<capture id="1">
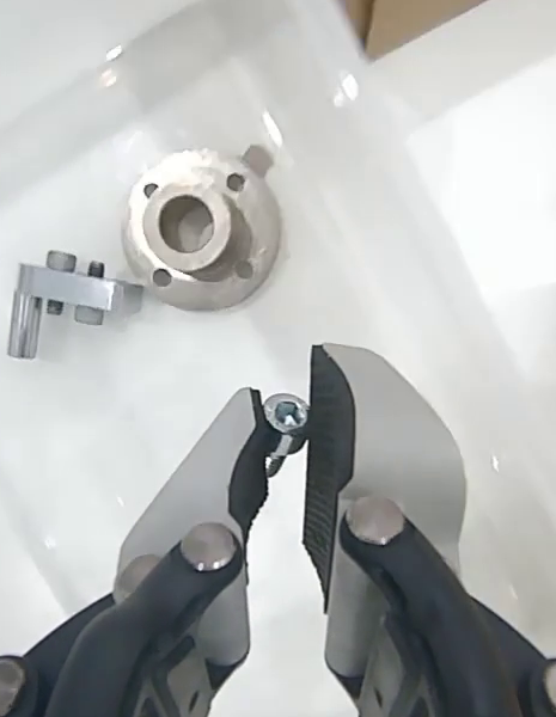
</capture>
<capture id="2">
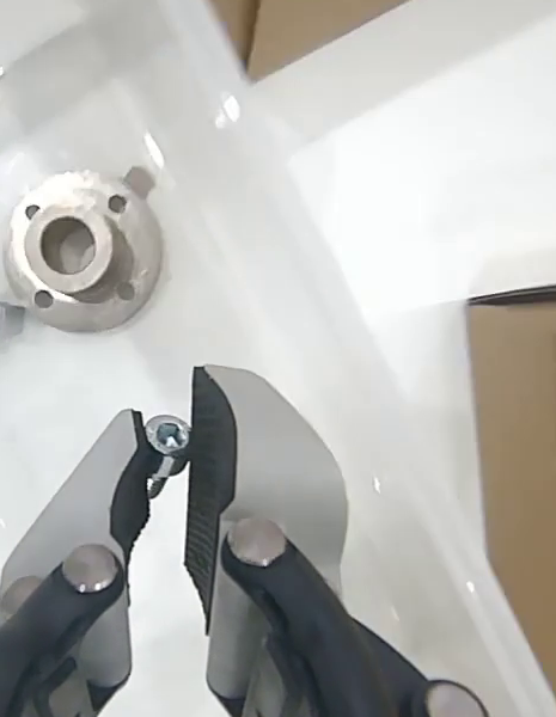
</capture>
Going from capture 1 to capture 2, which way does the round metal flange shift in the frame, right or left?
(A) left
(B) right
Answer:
A
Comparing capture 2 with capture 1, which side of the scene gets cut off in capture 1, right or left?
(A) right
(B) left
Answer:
A
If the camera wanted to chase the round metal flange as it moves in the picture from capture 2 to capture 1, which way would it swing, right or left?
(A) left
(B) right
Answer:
B
